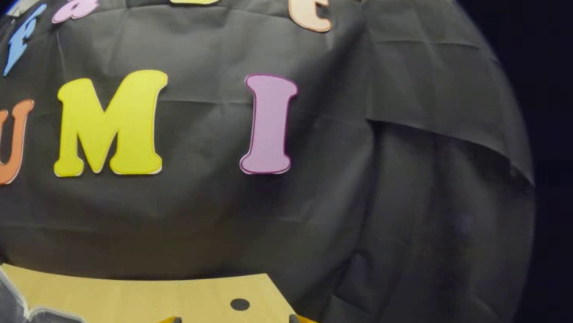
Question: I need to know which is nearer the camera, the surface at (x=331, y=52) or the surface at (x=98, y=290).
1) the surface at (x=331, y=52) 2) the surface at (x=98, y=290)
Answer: 2

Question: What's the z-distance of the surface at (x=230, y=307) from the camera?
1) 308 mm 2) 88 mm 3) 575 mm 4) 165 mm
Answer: 3

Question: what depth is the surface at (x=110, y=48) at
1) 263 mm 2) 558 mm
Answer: 2

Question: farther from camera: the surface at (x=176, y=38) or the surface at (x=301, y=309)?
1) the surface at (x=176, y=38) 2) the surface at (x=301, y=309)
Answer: 2

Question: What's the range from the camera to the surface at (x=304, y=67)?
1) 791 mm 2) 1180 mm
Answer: 1

